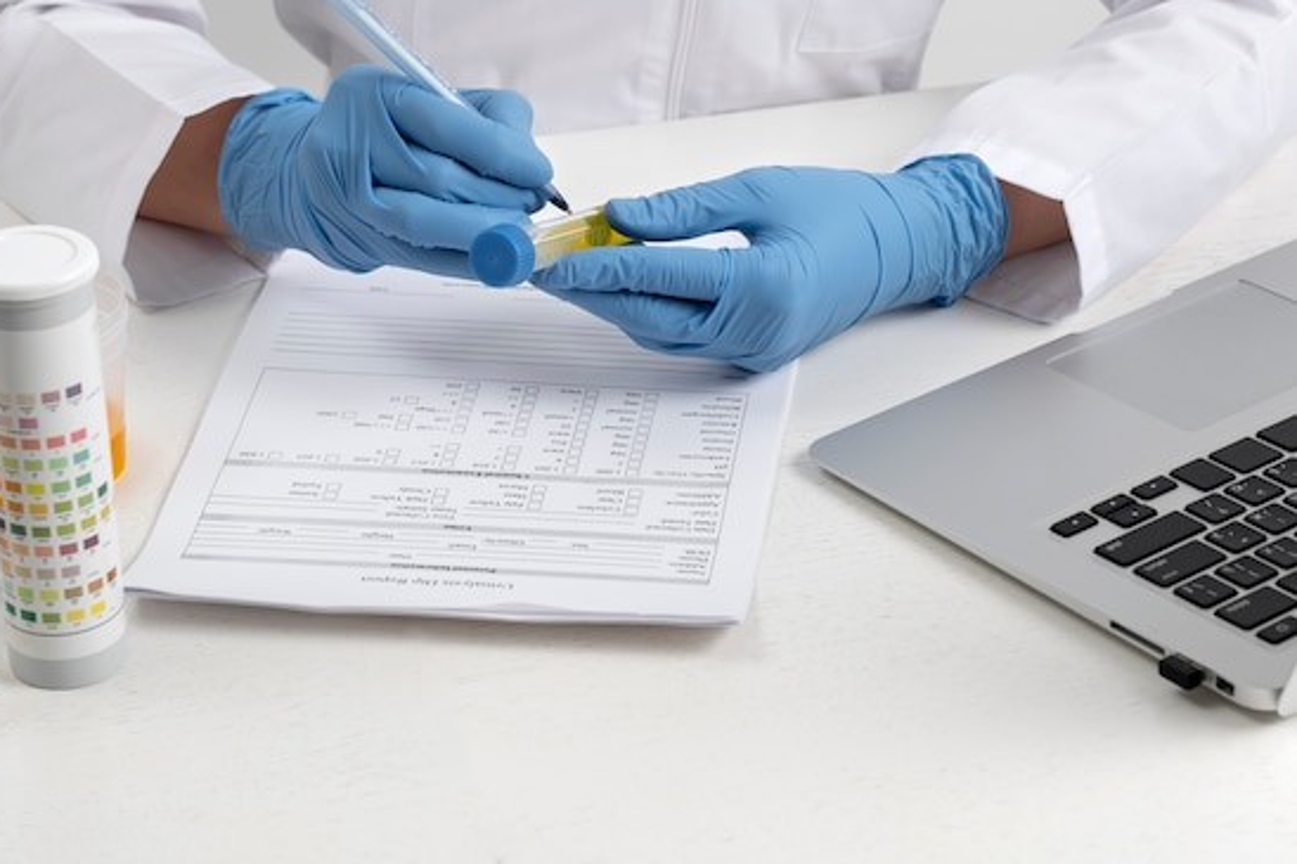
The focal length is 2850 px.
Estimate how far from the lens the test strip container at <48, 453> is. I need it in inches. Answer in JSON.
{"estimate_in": 32.6}
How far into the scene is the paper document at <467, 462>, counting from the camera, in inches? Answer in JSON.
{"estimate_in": 38.1}
